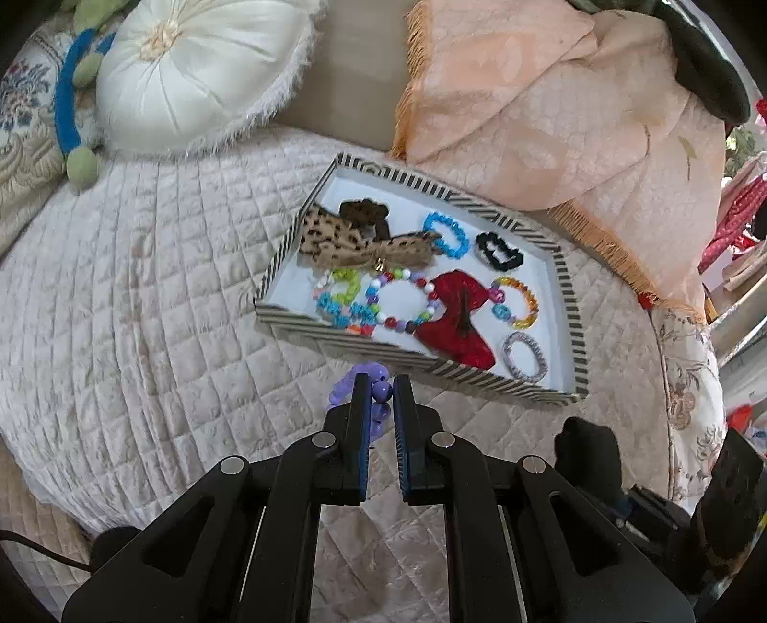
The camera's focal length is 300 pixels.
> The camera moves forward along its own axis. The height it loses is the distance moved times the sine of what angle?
approx. 55 deg
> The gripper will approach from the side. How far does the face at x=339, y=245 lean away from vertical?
approx. 72 deg
